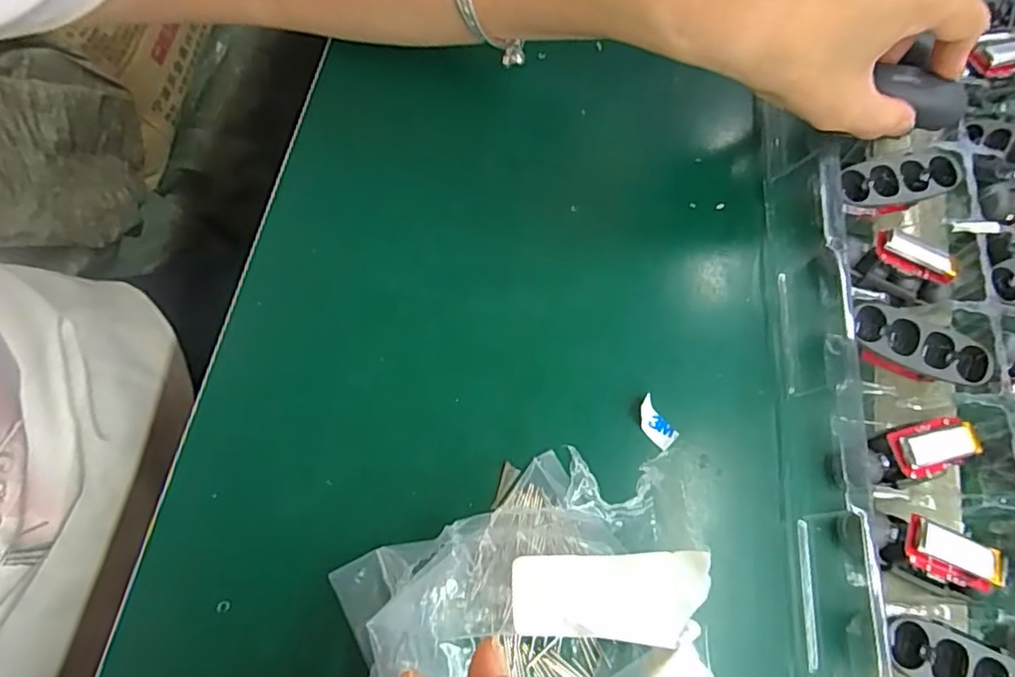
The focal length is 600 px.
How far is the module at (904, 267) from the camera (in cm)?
28.3
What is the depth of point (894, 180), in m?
0.287
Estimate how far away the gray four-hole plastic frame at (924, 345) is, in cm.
26.6
